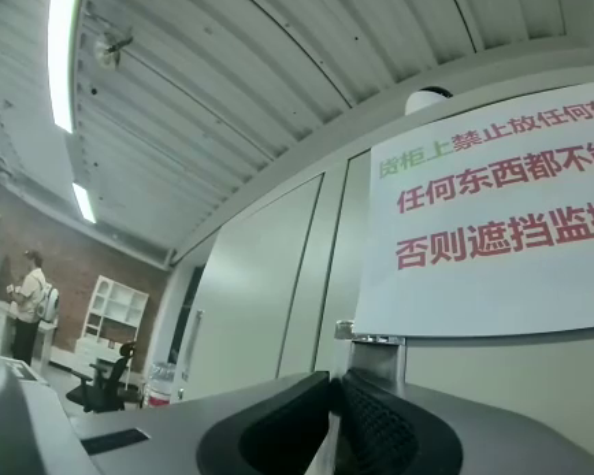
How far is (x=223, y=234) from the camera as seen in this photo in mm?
400

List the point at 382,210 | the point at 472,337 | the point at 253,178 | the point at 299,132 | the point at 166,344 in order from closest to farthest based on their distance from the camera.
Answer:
the point at 472,337 < the point at 382,210 < the point at 299,132 < the point at 253,178 < the point at 166,344

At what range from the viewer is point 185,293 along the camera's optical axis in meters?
3.463

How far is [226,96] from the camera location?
126.0cm

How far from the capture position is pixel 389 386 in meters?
0.073

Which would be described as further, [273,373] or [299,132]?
[299,132]

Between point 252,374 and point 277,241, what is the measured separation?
0.126 m

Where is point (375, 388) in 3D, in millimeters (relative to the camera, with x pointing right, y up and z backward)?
(33, -68, -73)

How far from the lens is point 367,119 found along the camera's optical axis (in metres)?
0.990

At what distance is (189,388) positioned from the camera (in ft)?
0.761

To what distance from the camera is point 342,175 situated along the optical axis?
7.27 inches

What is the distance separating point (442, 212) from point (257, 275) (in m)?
0.175

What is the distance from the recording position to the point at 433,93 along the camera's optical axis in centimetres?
18.6

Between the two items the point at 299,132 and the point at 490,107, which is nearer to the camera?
the point at 490,107

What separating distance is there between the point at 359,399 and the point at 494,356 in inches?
2.54

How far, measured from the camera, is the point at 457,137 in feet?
0.356

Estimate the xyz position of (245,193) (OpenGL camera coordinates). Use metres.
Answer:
(-0.469, 0.401, -1.927)

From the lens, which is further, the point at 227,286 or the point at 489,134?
the point at 227,286

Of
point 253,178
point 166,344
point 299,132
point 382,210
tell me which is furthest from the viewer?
point 166,344

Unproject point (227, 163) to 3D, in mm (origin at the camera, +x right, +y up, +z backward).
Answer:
(-602, 640, -1797)

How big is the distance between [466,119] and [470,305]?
5.22 inches

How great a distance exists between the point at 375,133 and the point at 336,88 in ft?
3.784

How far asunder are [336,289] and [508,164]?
0.408ft
